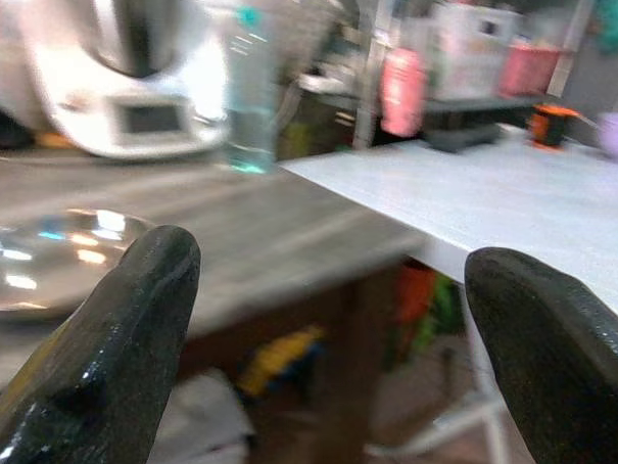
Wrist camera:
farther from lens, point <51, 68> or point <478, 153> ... Point <478, 153>.
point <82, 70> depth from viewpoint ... 64.1 cm.
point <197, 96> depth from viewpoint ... 71.2 cm.
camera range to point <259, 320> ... 36.9 cm.
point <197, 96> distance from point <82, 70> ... 17.7 cm.
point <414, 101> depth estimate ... 83.1 cm.
